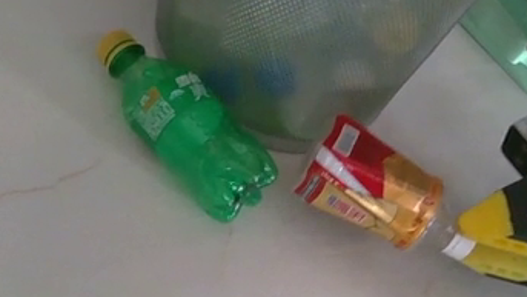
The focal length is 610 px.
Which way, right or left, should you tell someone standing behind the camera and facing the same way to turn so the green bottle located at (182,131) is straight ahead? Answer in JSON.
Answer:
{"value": "left"}
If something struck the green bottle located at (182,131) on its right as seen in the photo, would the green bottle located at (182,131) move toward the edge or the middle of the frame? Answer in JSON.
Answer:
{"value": "the edge"}
